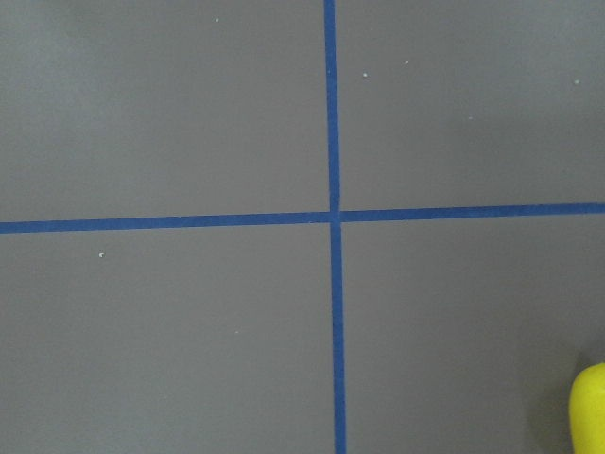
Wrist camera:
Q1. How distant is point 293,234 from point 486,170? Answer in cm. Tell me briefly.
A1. Straight-line distance, point 486,170 to point 293,234: 18.2 cm.

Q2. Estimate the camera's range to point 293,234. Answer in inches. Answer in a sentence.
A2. In this image, the depth of point 293,234 is roughly 15.4 in.

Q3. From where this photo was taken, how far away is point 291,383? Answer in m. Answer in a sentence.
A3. From where the picture was taken, point 291,383 is about 0.383 m away.

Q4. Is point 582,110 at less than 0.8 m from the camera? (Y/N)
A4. Y

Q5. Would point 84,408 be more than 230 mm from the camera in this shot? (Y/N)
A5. Y

